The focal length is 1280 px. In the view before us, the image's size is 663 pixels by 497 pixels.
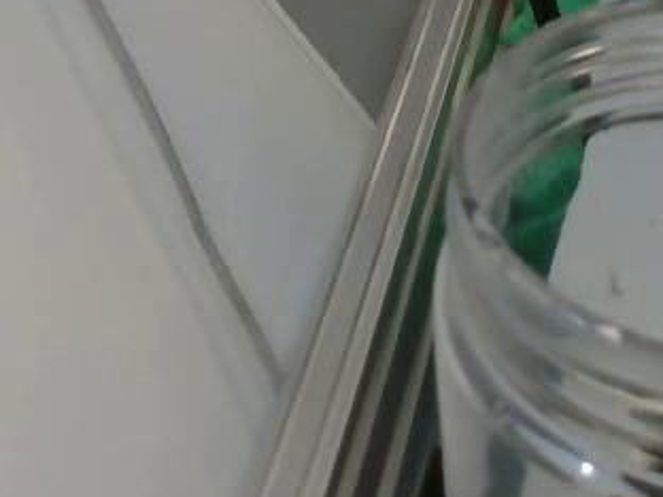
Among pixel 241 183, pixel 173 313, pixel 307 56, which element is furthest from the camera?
pixel 307 56

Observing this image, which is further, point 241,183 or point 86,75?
point 241,183

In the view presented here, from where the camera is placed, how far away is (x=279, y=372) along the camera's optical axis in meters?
0.755

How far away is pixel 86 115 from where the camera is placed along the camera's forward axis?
0.713 meters

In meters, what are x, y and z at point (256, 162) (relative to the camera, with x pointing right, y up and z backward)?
(-0.047, 0.054, -0.815)

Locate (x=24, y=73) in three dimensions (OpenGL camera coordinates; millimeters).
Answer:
(-160, 92, -688)

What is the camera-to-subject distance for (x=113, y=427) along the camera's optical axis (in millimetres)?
655

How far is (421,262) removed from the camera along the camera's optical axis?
0.787 meters

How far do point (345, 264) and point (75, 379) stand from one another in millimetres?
210

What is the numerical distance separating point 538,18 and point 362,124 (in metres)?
0.168

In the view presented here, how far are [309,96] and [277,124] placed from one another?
0.163 ft

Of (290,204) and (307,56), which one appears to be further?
(307,56)

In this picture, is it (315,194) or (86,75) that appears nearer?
(86,75)

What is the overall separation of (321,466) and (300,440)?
0.031 metres

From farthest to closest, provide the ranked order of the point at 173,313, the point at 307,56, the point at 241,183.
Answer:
1. the point at 307,56
2. the point at 241,183
3. the point at 173,313

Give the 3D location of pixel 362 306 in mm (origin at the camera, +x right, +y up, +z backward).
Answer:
(18, -34, -748)

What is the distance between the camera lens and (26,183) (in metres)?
0.664

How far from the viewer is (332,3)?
0.950 metres

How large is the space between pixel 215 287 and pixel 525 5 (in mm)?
400

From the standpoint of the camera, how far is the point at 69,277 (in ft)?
2.184

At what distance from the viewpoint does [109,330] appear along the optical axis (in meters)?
0.675

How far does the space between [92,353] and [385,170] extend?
0.903ft

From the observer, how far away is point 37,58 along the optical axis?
2.292 ft
